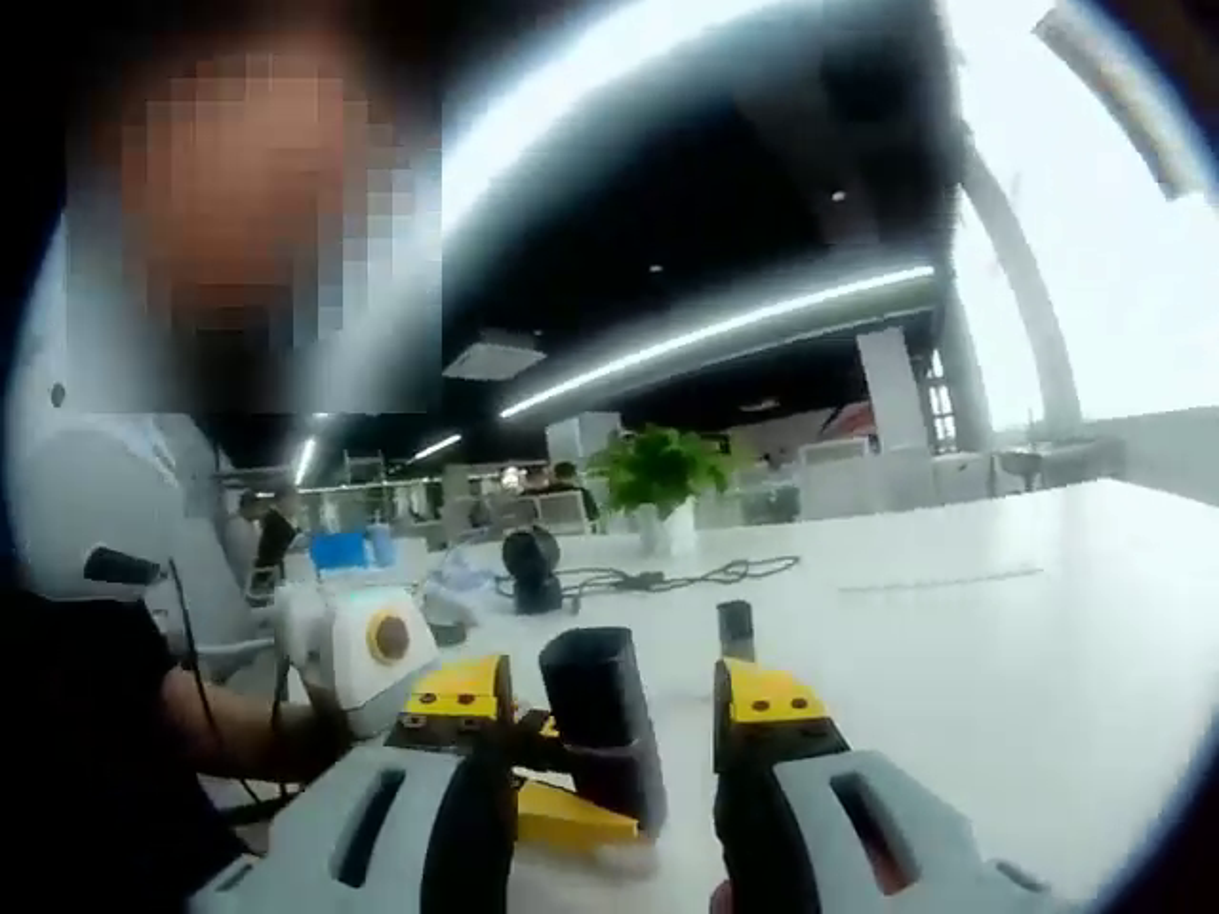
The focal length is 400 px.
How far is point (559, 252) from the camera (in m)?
2.63
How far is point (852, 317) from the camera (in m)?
3.83
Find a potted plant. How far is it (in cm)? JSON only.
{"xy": [654, 467], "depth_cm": 90.5}
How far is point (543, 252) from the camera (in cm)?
259.4
